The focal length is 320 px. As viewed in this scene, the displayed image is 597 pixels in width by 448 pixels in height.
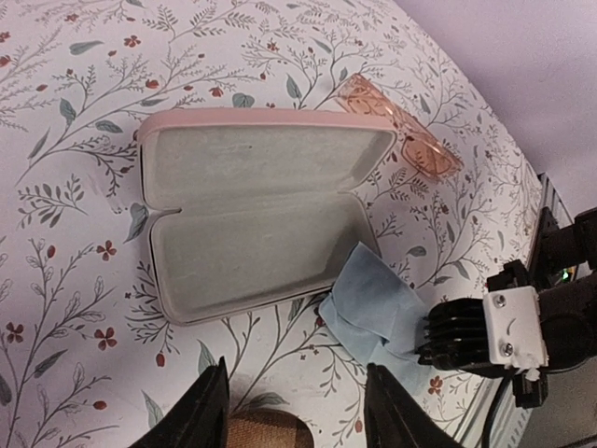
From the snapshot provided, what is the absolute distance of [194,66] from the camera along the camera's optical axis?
0.821 feet

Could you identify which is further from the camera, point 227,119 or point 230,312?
point 230,312

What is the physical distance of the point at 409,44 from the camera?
1.421 ft

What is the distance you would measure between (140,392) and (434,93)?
47.3 cm

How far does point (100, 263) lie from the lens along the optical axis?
6.74 inches

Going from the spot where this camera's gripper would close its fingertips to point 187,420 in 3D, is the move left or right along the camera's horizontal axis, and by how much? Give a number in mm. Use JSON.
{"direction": "left", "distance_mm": 26}

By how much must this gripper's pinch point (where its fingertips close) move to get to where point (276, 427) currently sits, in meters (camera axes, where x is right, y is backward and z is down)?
(-0.011, -0.055, 0.062)

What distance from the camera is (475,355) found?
0.124 meters

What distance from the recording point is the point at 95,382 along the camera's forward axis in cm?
14.5

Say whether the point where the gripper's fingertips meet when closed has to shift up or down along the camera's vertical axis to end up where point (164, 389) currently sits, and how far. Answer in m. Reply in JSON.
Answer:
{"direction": "down", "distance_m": 0.050}

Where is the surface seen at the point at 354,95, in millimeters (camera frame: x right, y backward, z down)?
(57, -288, -119)

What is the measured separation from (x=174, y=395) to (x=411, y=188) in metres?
0.274

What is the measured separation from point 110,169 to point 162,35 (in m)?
0.150

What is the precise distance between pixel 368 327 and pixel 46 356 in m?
0.222

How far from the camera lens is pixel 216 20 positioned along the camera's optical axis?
11.15 inches

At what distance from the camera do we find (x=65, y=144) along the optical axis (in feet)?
0.601

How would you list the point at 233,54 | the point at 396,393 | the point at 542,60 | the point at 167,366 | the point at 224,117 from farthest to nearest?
1. the point at 542,60
2. the point at 233,54
3. the point at 167,366
4. the point at 224,117
5. the point at 396,393

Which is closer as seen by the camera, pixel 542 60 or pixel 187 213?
pixel 187 213

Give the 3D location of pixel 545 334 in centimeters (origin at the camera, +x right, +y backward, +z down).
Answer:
(15.5, -14.7, 7.2)

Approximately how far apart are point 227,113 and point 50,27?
24.6 cm

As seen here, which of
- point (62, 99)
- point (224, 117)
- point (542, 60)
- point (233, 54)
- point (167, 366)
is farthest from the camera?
point (542, 60)

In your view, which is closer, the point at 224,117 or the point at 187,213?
the point at 224,117

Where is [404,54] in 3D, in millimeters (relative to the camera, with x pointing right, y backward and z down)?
(161, -410, -244)

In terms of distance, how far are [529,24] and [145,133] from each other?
2.004 ft

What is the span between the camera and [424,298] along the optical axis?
0.264m

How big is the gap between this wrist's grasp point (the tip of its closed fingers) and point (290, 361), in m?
0.113

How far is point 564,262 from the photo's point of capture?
35.1cm
